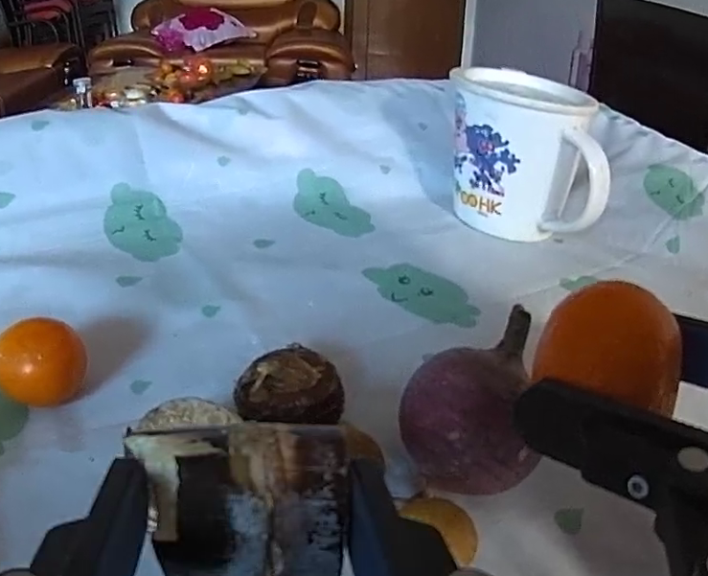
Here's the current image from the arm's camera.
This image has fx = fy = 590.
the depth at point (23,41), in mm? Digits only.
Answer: 3253
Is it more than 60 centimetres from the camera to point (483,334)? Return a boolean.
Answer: false
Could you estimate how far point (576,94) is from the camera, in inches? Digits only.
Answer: 14.5
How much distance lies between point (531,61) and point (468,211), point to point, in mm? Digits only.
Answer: 3190
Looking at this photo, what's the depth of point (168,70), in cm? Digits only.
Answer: 197.6
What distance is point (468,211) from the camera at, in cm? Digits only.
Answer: 38.1
